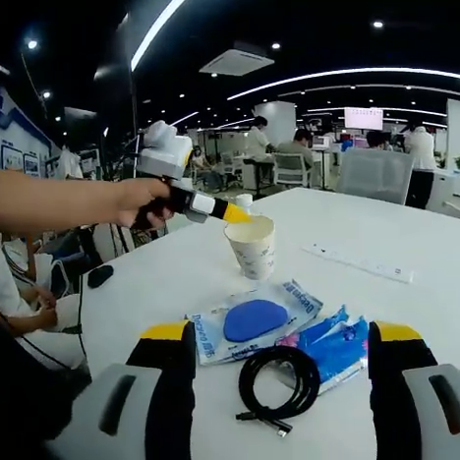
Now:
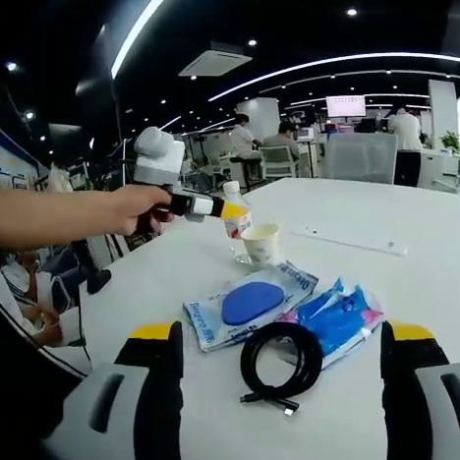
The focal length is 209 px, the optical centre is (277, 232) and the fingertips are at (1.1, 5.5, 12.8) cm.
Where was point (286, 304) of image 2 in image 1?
[289, 326]
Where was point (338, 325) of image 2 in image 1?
[338, 354]
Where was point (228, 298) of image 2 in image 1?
[231, 313]
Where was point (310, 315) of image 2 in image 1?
[311, 340]
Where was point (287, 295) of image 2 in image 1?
[290, 317]
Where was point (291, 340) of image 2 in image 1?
[290, 365]
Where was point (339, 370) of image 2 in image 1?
[334, 396]
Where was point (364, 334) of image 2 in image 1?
[362, 364]
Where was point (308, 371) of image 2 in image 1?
[305, 396]
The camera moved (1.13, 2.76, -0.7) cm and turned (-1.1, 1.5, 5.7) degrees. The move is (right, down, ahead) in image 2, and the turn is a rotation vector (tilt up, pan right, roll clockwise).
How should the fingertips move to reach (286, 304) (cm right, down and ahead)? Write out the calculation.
In image 1: (289, 326)
Lens distortion: too large to triangulate
Estimated depth ≈ 33.2 cm
Right of the camera ≈ 1.5 cm
Down from the camera ≈ 11.9 cm
Offset = (right, down, depth) - fingertips = (1.5, 11.9, 33.2) - (1.1, 5.5, 12.8) = (0.4, 6.4, 20.4) cm
Between the fingers? no
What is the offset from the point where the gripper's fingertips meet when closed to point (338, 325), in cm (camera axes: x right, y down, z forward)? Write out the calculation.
In image 1: (338, 354)
Lens distortion: too large to triangulate
Estimated depth ≈ 26.0 cm
Right of the camera ≈ 8.5 cm
Down from the camera ≈ 12.9 cm
Offset = (right, down, depth) - fingertips = (8.5, 12.9, 26.0) - (1.1, 5.5, 12.8) = (7.4, 7.4, 13.2) cm
Between the fingers? no
